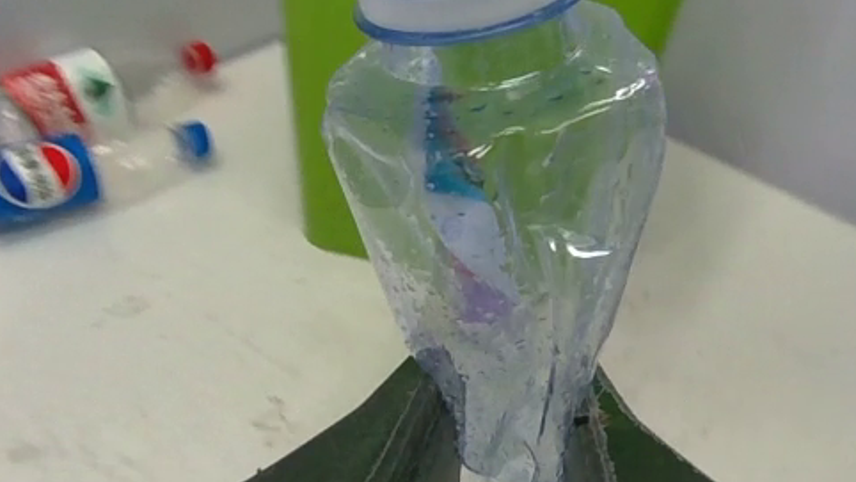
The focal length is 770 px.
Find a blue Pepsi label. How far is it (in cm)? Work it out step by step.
Pixel: (31, 176)
Edge pixels: (24, 144), (39, 221)
Span in pixels = sqrt((39 - 24)^2 + (221 - 144)^2) = 78 px
True span ≈ 5.5 cm
Depth = focal length * true span / span in pixels = 770 * 5.5 / 78 = 54.3 cm
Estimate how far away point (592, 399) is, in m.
0.114
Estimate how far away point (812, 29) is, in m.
0.761
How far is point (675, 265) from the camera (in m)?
0.671
